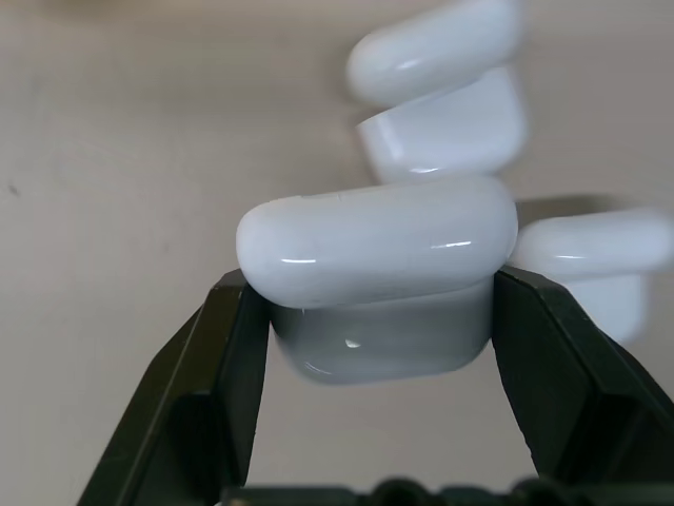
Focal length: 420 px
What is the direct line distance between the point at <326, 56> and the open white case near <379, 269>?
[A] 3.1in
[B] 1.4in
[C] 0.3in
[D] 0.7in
[A] 3.1in
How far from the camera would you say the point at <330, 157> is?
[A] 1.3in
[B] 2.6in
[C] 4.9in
[C] 4.9in
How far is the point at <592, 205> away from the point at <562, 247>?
1.3in
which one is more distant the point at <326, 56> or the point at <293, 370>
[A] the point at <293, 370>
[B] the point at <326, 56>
[B] the point at <326, 56>
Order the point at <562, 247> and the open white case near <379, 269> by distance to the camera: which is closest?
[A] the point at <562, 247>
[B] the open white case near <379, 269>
[B] the open white case near <379, 269>
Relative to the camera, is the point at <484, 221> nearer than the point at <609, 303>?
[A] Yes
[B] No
[A] Yes
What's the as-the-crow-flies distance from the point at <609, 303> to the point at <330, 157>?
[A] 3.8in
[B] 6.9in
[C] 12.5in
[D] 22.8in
[A] 3.8in
